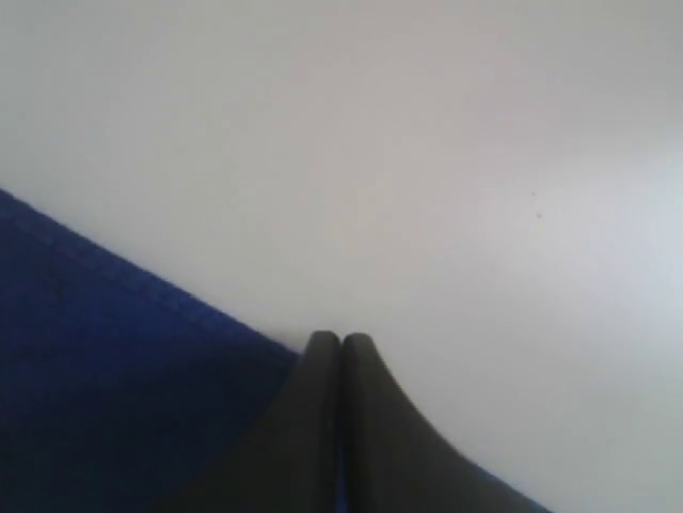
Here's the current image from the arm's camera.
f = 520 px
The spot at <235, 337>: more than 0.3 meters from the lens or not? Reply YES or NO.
NO

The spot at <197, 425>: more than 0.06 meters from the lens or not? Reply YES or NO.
YES

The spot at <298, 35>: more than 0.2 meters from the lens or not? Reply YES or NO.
NO

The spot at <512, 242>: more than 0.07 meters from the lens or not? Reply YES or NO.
YES

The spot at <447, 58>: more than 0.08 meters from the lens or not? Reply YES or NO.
YES

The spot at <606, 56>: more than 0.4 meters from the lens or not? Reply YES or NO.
NO

